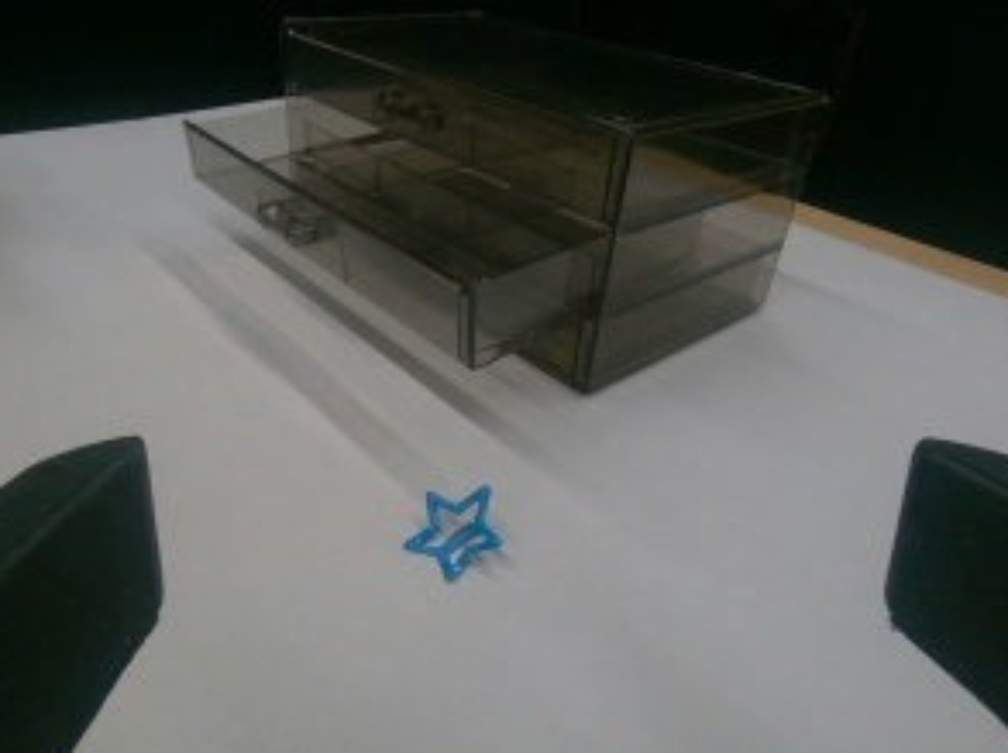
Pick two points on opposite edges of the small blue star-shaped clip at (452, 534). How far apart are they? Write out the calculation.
True size: about 2.7 cm
Edge pixels: (407, 540), (492, 530)
Size in the image = sqrt((492 - 407)^2 + (540 - 530)^2) = 86 px
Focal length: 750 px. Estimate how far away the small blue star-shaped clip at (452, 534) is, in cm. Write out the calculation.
Distance from the camera = focal length * true size / size in the image = 750 * 2.7 / 86 = 23.5 cm
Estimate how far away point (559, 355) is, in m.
0.305
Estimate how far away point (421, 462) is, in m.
0.267
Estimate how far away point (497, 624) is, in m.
0.210
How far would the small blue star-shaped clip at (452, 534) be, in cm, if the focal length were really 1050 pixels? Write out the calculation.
Distance from the camera = focal length * true size / size in the image = 1050 * 2.7 / 86 = 33.0 cm
